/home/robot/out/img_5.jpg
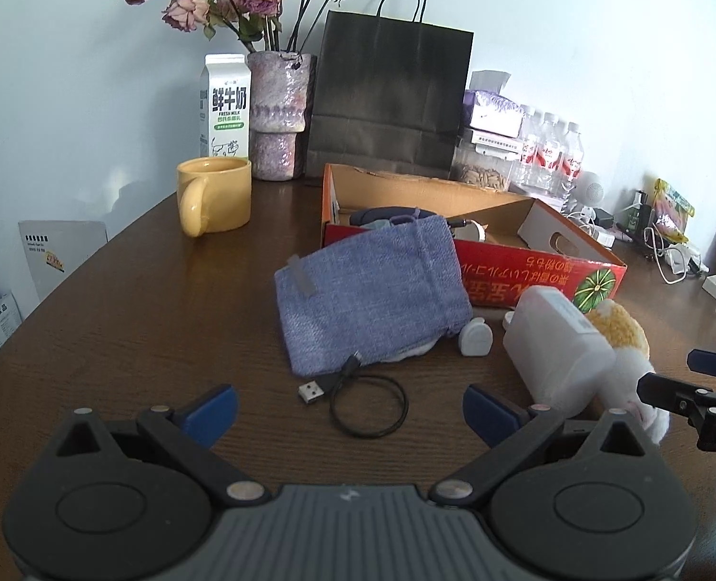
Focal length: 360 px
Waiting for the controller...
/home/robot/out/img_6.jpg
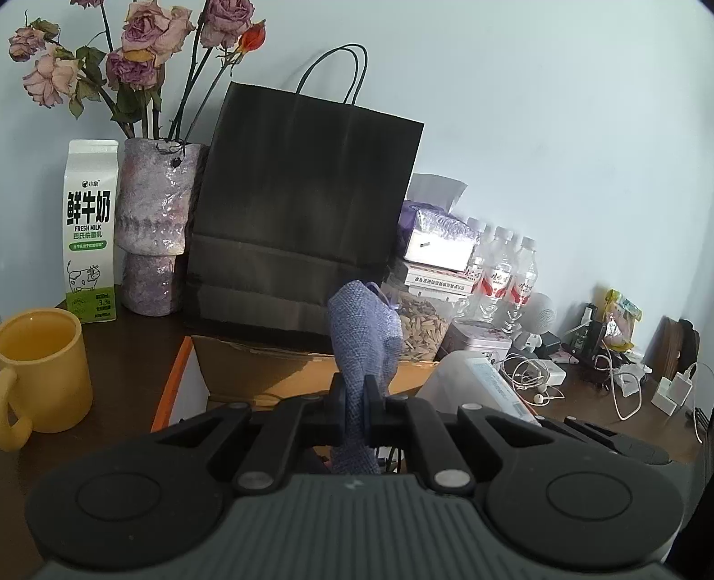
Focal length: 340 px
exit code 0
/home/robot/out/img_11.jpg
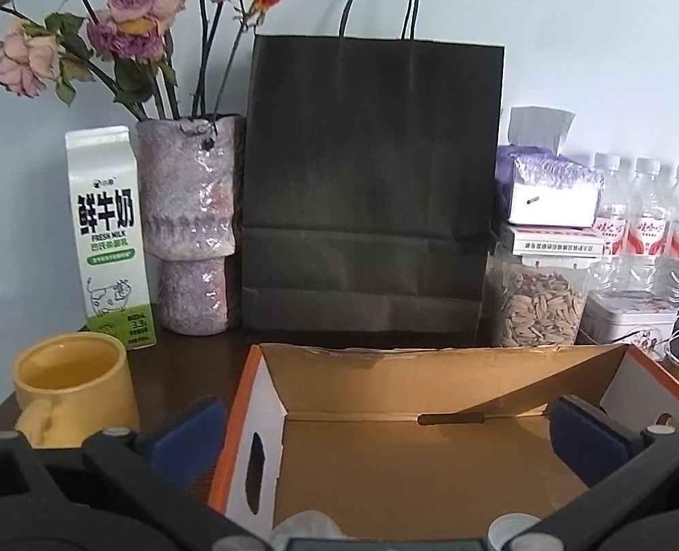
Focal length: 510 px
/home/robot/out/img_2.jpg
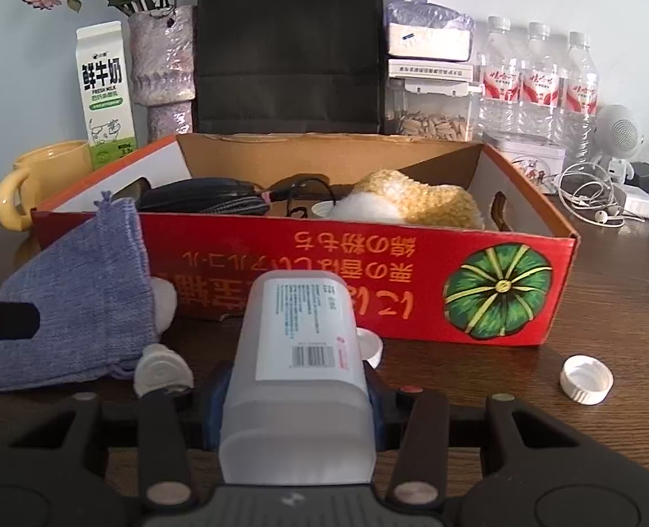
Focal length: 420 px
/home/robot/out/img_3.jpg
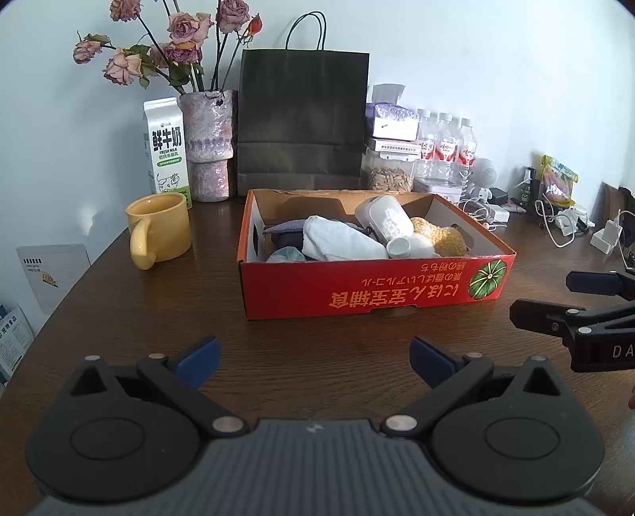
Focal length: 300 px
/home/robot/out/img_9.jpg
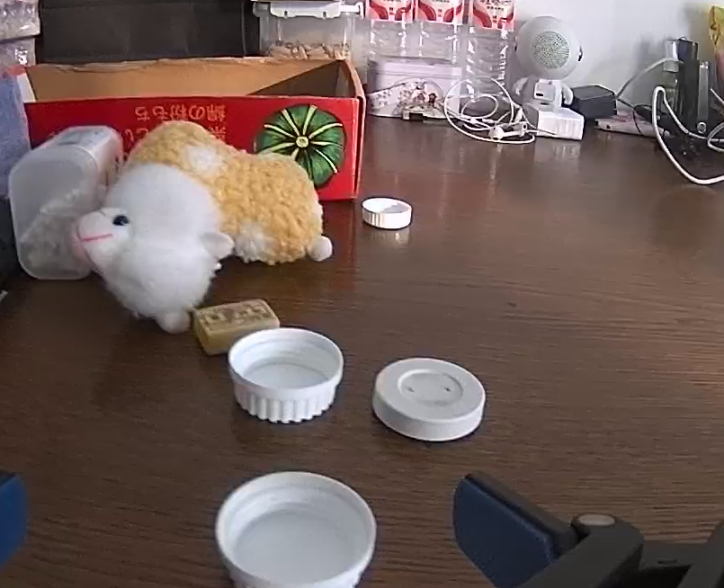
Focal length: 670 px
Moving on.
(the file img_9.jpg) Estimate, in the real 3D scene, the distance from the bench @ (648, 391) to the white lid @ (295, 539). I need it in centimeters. 17.4 centimetres
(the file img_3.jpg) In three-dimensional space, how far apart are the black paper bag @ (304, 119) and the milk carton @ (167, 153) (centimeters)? 27.5 centimetres
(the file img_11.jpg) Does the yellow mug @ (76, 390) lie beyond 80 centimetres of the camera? No
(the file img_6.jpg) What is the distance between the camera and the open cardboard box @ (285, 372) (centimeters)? 30.8 centimetres
